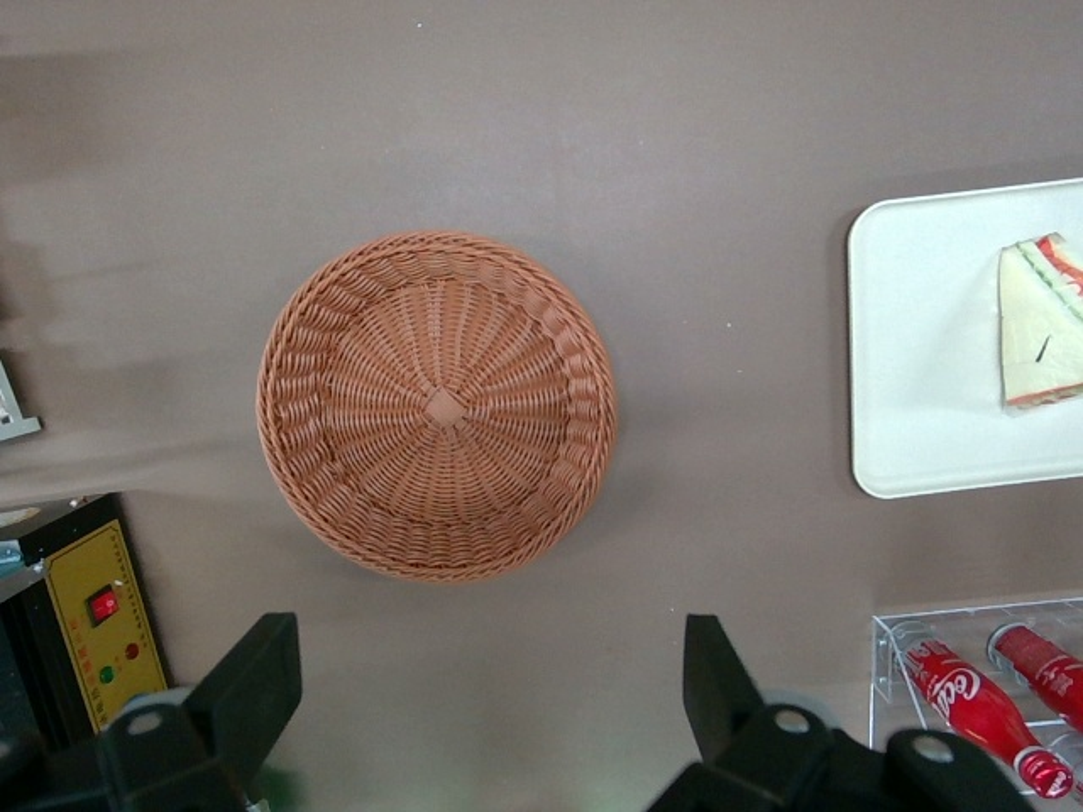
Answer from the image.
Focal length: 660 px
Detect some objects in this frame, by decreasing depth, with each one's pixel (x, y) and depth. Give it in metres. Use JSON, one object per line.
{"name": "clear plastic bin", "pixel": [896, 704], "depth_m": 0.651}
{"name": "white rectangular tray", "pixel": [929, 415], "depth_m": 0.594}
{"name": "round wicker basket", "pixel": [434, 406], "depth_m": 0.576}
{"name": "red soda bottle", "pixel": [1055, 675], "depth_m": 0.569}
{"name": "sandwich wedge", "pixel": [1041, 279], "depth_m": 0.543}
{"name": "red soda bottle", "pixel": [973, 706], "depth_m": 0.522}
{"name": "black and yellow machine", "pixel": [78, 641], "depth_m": 0.522}

